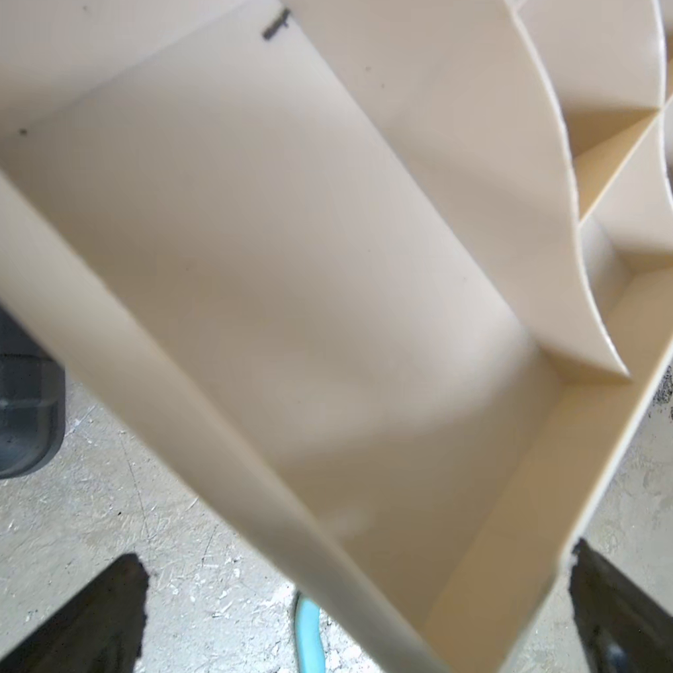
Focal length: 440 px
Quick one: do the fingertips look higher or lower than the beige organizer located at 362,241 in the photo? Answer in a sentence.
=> In the photo, the fingertips appear lower than the beige organizer located at 362,241.
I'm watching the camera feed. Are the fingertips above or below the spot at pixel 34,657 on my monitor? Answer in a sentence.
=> The fingertips appear above the spot at pixel 34,657 in the shot.
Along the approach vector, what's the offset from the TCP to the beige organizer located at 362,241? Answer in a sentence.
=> In the gripper's forward direction, the gap from the tips to the beige organizer located at 362,241 measures 0.054 meters.
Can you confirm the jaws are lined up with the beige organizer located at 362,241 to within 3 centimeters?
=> No.
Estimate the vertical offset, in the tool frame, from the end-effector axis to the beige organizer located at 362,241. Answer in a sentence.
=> For the arm to point straight at the beige organizer located at 362,241, its up/down shift in the gripper frame is 0.053 meters up.
